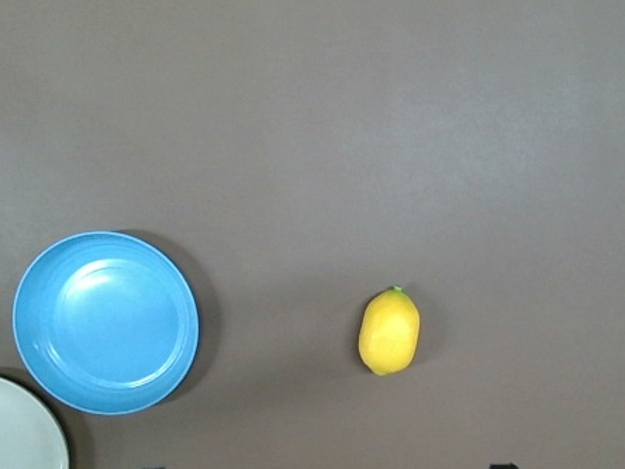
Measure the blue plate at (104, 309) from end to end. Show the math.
True size ≈ 19.6 cm
Opposite edges: (13, 323), (197, 323)
Apparent size = 197 - 13 = 184 px
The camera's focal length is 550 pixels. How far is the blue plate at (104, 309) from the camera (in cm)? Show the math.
Depth = focal length × true size / apparent size = 550 × 19.6 / 184 = 58.6 cm
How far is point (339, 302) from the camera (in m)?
0.594
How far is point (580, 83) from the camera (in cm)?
56.4
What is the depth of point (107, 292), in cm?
58.7
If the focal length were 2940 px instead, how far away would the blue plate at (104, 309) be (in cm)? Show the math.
Depth = focal length × true size / apparent size = 2940 × 19.6 / 184 = 313.2 cm
